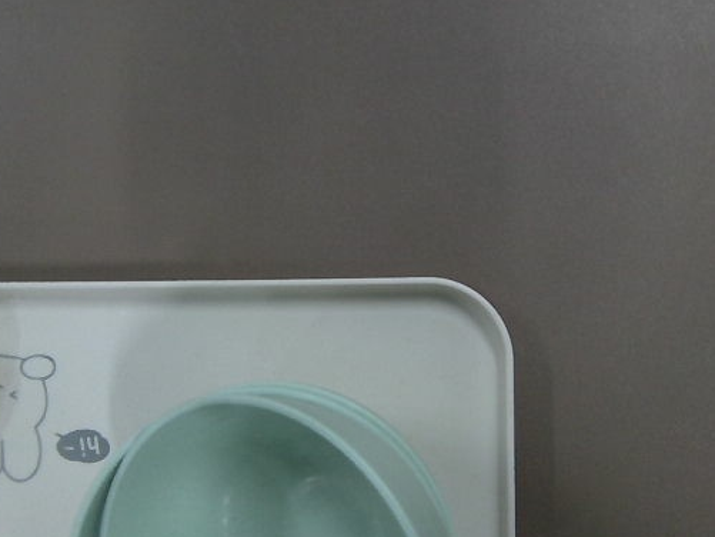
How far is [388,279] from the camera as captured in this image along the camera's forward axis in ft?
0.922

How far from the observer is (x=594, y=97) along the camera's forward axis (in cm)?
27.5

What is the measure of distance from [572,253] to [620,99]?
0.067 m

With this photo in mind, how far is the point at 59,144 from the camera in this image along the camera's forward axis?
0.324 meters

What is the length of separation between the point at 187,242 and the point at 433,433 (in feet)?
0.467

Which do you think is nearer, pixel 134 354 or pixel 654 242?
pixel 654 242

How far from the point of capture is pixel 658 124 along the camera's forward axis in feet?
0.886

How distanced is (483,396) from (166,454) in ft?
0.425

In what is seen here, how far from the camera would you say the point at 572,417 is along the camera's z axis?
0.900ft

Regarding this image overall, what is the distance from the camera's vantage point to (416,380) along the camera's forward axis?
285 mm

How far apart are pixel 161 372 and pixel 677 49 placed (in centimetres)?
26.5

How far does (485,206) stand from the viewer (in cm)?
28.3

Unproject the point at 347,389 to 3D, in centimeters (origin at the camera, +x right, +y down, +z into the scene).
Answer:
(-0.4, 5.3, 29.1)

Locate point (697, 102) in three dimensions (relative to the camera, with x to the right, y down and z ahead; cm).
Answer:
(13.8, -6.8, 26.7)

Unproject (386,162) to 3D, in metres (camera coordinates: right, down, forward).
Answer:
(0.013, -0.047, 0.292)

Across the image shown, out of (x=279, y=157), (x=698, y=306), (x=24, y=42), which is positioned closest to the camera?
(x=698, y=306)

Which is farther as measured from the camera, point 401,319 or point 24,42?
point 24,42

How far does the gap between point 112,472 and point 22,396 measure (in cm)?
11.4

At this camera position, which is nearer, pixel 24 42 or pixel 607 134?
pixel 607 134

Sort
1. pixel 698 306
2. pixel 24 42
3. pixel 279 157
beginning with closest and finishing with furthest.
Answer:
pixel 698 306 → pixel 279 157 → pixel 24 42

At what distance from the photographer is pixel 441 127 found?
28.7 cm

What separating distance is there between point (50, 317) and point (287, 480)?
0.144 metres

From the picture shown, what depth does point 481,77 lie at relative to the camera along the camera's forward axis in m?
0.284
